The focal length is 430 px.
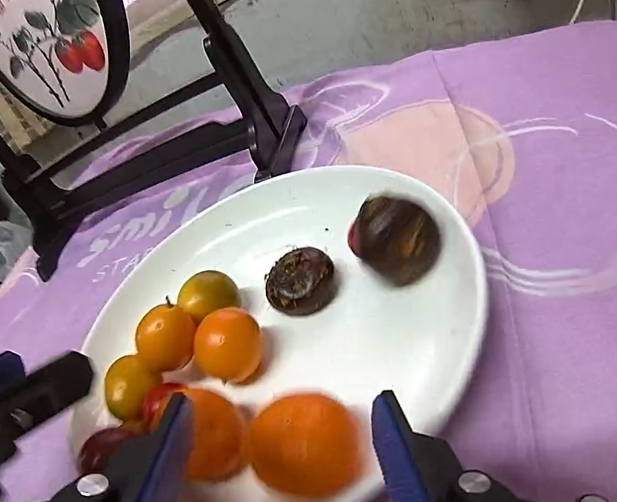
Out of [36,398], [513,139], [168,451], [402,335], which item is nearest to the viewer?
[168,451]

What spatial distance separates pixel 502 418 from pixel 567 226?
112 millimetres

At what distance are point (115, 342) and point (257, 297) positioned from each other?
0.356ft

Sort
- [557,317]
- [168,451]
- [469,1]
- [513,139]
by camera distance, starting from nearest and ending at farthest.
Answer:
[168,451]
[557,317]
[513,139]
[469,1]

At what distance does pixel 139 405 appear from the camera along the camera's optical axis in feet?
0.675

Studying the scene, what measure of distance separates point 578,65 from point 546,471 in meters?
0.333

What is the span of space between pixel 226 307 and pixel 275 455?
0.366 ft

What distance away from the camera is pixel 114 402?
8.19 inches

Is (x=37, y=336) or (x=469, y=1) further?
(x=469, y=1)

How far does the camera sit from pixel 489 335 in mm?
181

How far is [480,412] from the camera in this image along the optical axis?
6.28 inches

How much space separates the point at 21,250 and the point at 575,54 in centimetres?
129.4

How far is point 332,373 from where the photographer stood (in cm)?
20.6

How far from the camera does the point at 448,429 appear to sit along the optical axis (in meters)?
0.162

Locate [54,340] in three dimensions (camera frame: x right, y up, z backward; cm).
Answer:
(-23.7, -7.9, -34.1)

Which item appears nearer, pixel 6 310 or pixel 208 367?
pixel 208 367

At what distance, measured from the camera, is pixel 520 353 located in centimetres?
16.7

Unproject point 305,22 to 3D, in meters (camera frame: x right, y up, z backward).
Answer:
(0.000, 0.521, -0.872)

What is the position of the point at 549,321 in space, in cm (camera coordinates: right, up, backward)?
(11.0, -2.9, -17.0)

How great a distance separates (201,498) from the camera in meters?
0.172

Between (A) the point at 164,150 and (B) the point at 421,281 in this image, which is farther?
(A) the point at 164,150

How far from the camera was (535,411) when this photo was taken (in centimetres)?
14.7

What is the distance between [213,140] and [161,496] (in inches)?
14.63
